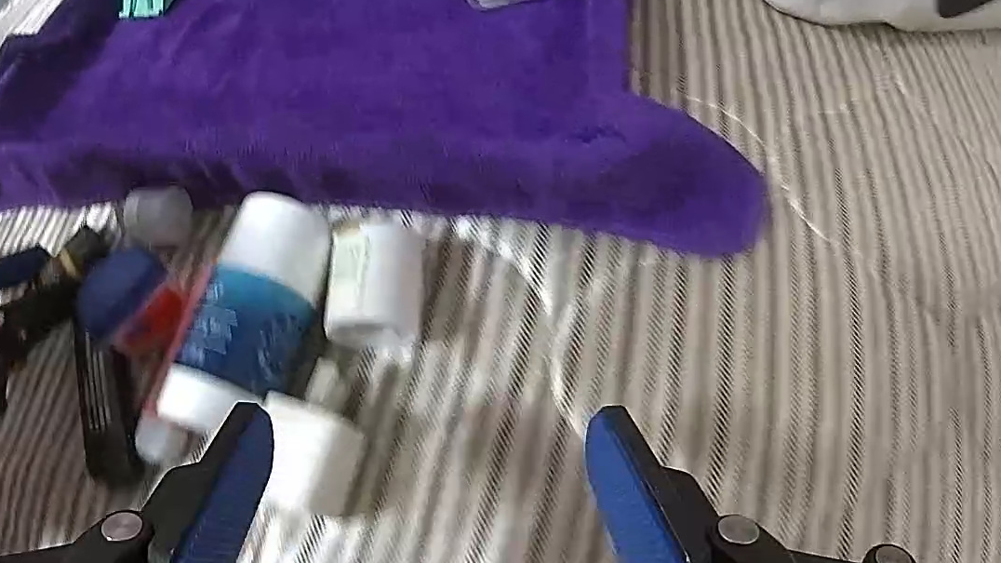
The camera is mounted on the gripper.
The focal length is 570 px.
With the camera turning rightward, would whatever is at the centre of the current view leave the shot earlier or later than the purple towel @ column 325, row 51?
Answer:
later
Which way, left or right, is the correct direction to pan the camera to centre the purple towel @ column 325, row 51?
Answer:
left
